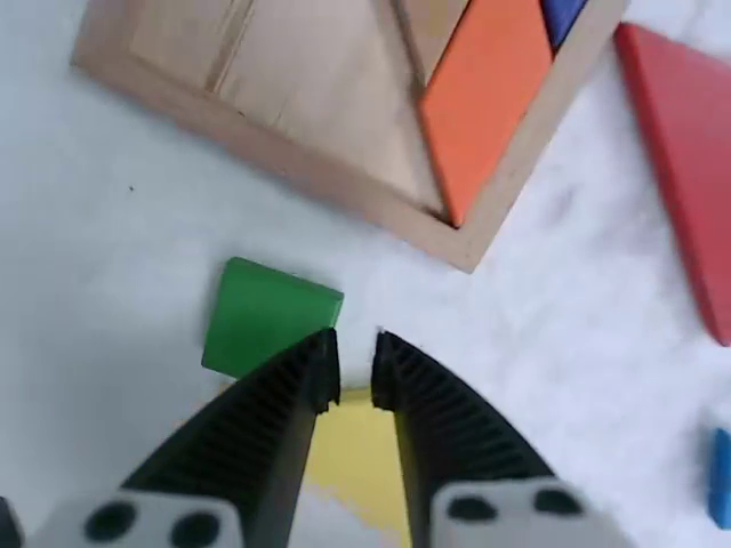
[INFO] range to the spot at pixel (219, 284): 15.9 cm
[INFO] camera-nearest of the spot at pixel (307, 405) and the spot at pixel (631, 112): the spot at pixel (307, 405)
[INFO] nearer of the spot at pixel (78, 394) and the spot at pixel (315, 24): the spot at pixel (315, 24)
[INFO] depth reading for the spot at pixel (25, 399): 17.2 cm
